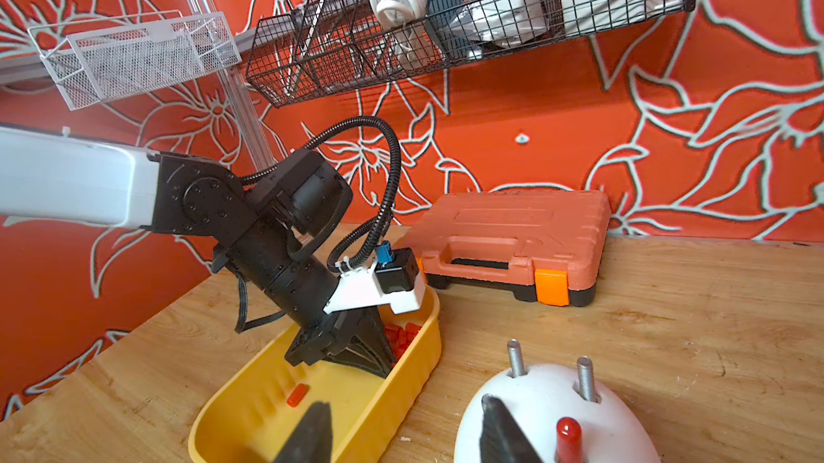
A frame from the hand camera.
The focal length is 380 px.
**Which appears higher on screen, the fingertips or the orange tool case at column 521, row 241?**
the orange tool case at column 521, row 241

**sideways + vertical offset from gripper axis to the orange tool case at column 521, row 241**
0.139 m right, 0.157 m down

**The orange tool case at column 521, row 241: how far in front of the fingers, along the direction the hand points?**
0.340 m

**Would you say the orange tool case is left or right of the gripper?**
right

